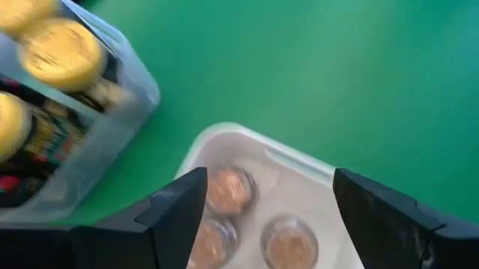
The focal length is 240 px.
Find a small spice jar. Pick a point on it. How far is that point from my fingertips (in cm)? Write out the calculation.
Where the fingertips would meet: pixel (264, 179), depth: about 11.0 cm
Small spice jar: pixel (230, 194), depth: about 20.3 cm
Ahead = object depth - fingertip depth = 20.3 - 11.0 = 9.3 cm
Right of the fingertips: about -2.0 cm
Down from the fingertips: about 2.9 cm
Total distance = sqrt(ahead^2 + right^2 + down^2) = sqrt(9.3^2 + (-2.0)^2 + 2.9^2) = 9.9 cm
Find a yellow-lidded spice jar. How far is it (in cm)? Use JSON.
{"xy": [22, 12], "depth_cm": 17.0}
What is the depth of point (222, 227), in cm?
20.8
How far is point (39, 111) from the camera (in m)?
0.173
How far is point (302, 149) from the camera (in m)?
0.237
